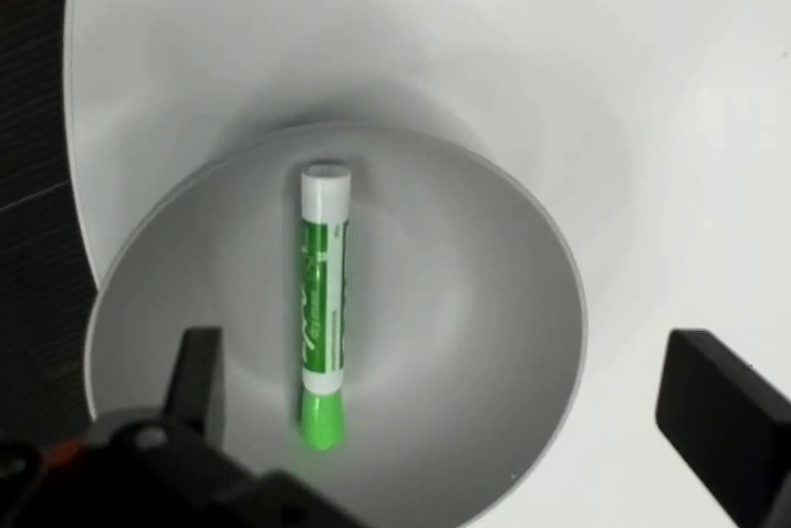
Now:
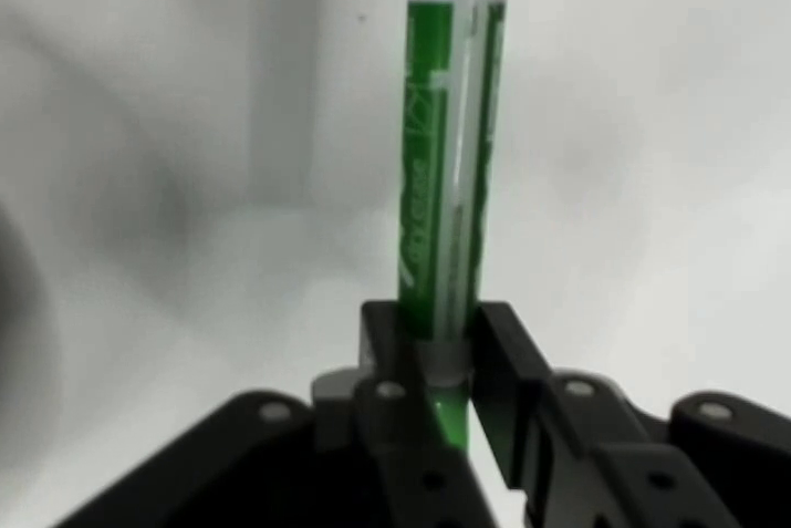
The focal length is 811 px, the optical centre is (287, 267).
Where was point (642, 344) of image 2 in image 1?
out of view
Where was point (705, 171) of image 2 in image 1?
out of view
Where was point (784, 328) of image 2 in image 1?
out of view
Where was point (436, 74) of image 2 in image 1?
moved
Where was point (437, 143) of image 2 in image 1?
moved
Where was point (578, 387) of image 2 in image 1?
on the gripper
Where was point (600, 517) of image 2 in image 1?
on the gripper
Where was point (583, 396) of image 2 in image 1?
on the gripper
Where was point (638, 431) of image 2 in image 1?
on the gripper
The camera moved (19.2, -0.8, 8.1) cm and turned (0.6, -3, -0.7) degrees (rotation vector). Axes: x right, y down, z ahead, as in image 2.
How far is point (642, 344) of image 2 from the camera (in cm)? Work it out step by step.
Match in image 1: out of view, so can't triangulate
Depth by eye: about 27.0 cm
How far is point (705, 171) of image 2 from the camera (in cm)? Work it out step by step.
Match in image 1: out of view, so can't triangulate
Depth by eye: about 24.7 cm
